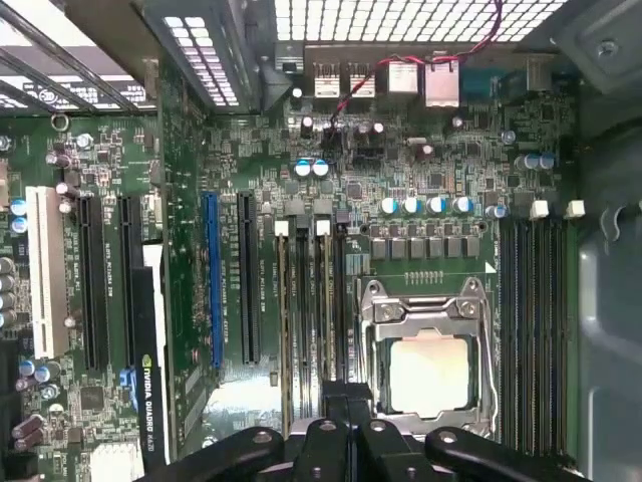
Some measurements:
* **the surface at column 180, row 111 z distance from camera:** 159mm
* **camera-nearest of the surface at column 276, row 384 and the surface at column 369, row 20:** the surface at column 369, row 20
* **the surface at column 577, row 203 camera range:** 206mm
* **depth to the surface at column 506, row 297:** 221mm
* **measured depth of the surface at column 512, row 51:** 188mm
